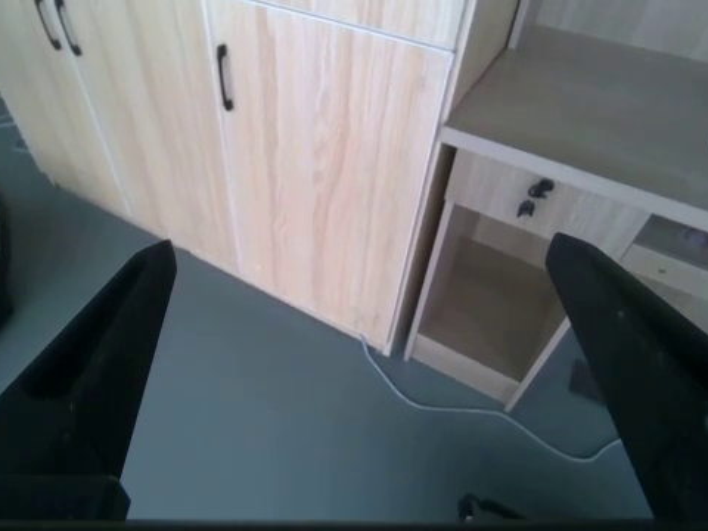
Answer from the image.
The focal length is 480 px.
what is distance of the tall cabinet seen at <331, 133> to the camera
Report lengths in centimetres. 85.5 centimetres.
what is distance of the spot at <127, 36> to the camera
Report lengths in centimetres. 91.8 centimetres.
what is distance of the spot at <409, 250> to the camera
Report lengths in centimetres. 95.3 centimetres.
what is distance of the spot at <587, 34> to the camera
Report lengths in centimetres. 99.2 centimetres.
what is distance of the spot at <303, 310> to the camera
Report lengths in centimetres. 129.4 centimetres.
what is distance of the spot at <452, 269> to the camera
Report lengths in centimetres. 119.8 centimetres.
